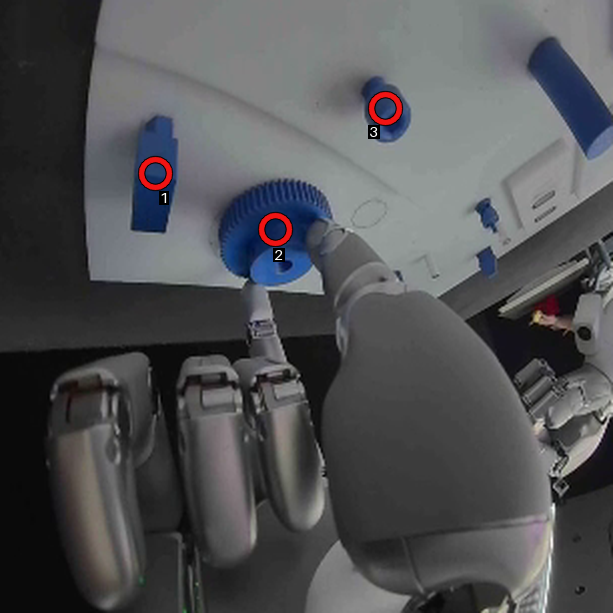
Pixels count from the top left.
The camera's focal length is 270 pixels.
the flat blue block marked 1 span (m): 0.031
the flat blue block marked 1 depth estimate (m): 0.060
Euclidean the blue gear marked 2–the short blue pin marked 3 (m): 0.067
